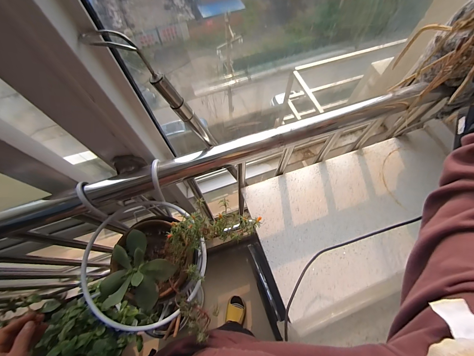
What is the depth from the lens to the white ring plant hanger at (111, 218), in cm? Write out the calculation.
Opposite edges: (136, 155), (137, 333)
Actual size across the view: about 32.2 cm
Apparent size = sqrt((137 - 136)^2 + (333 - 155)^2) = 178 px
Focal length: about 220 px
Depth = focal length * actual size / apparent size = 220 * 32.2 / 178 = 39.8 cm
